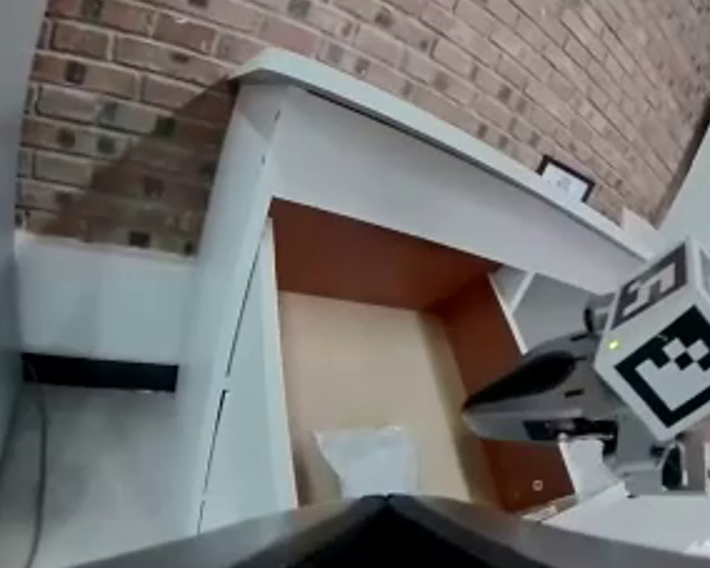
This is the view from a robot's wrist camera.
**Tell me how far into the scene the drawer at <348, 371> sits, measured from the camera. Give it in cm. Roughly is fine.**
39 centimeters

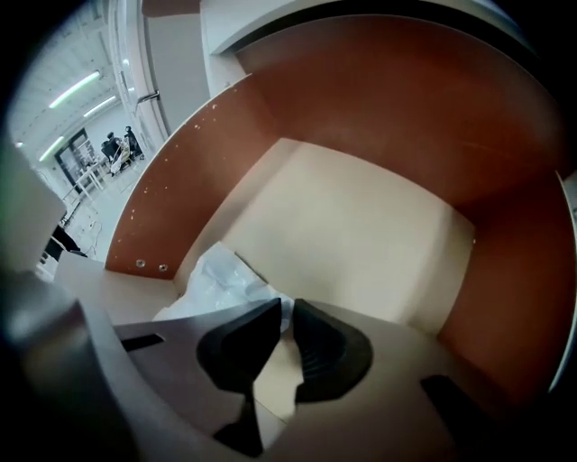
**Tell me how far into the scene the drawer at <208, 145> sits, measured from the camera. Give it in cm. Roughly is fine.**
12 centimeters

